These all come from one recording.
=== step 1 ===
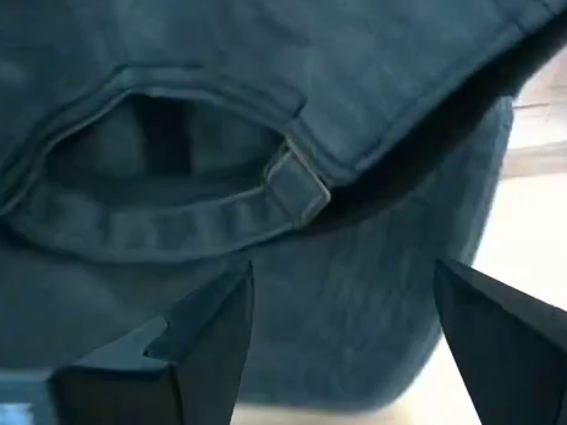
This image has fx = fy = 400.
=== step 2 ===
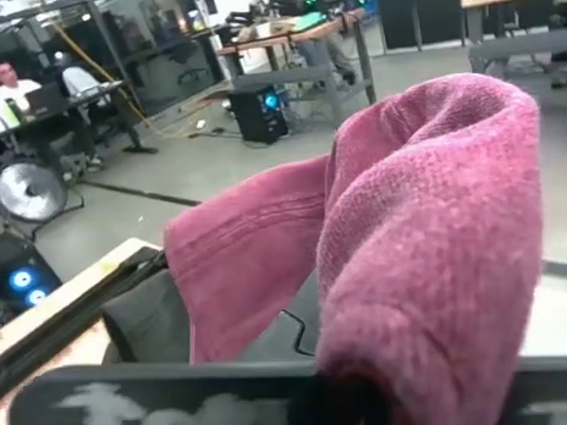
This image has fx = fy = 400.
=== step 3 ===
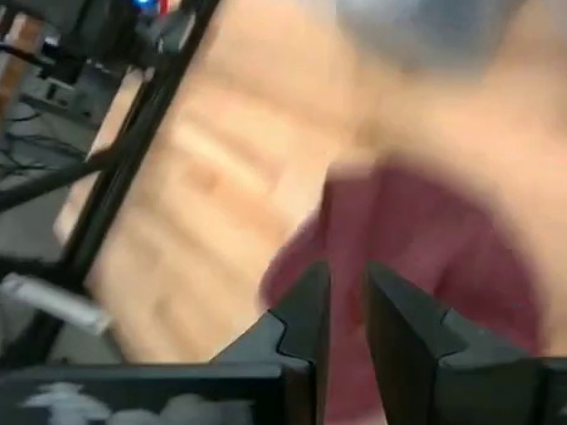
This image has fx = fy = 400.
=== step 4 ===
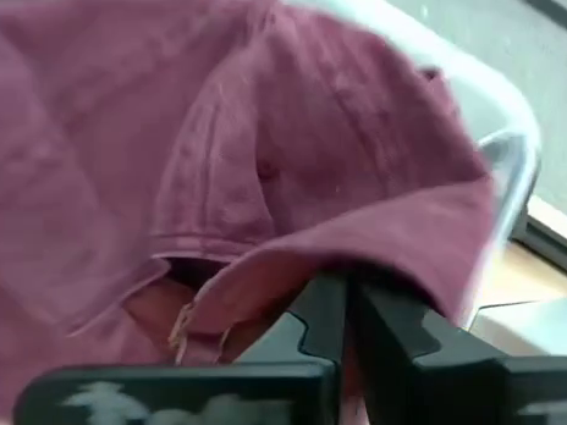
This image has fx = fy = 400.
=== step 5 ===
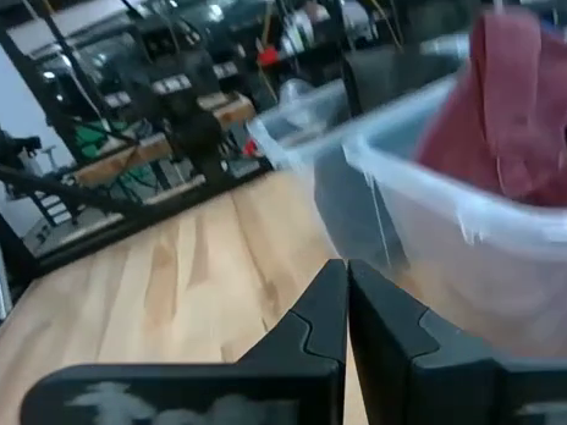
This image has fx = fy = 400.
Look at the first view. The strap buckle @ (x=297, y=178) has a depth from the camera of 4.9 inches.
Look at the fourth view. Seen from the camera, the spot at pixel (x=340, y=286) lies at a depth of 3.4 inches.
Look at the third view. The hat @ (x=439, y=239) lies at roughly 12.1 inches from the camera.
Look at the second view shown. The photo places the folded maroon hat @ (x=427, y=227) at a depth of 2.4 inches.
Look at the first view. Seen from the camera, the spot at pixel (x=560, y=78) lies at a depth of 4.7 inches.
